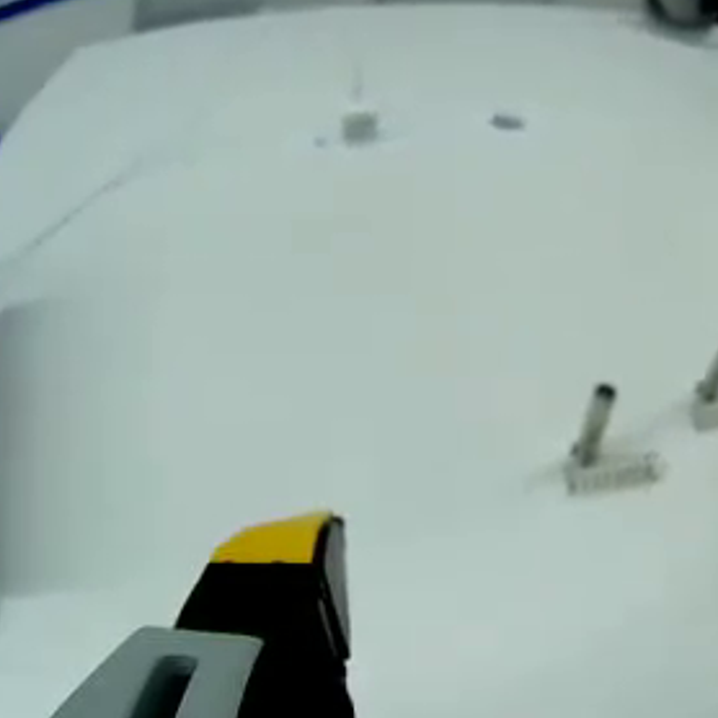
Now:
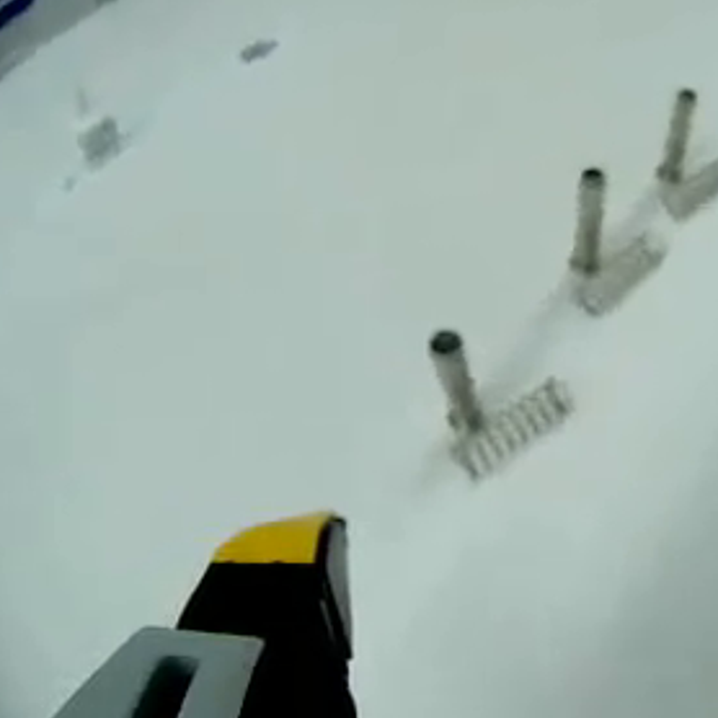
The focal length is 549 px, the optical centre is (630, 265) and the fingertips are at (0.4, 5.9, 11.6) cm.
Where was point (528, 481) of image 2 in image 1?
[610, 514]
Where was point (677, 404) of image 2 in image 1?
out of view
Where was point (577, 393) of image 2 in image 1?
[669, 471]
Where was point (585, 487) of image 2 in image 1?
[646, 533]
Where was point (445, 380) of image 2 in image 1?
[587, 417]
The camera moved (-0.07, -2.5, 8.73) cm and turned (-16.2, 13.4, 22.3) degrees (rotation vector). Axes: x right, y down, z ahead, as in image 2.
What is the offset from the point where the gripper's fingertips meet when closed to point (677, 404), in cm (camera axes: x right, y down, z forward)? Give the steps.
Same point in image 1: out of view, so can't triangulate
Estimated depth ≈ 23.1 cm
Right of the camera ≈ 2.0 cm
Down from the camera ≈ 6.0 cm
From the fingertips = (right, down, depth) − fingertips = (2.0, 6.0, 23.1) − (0.4, 5.9, 11.6) = (1.6, 0.1, 11.5) cm
Between the fingers? no
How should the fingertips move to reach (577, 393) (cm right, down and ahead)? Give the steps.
Same point in image 1: (669, 471)
Lens distortion: too large to triangulate
Estimated depth ≈ 22.8 cm
Right of the camera = (x − centre x) × depth / focal length = (577 − 630) × 22.8 / 549 = -2.2 cm
Down from the camera = (y − centre y) × depth / focal length = (393 − 265) × 22.8 / 549 = 5.3 cm
From the fingertips = (right, down, depth) − fingertips = (-2.2, 5.3, 22.8) − (0.4, 5.9, 11.6) = (-2.6, -0.6, 11.2) cm
Between the fingers? no
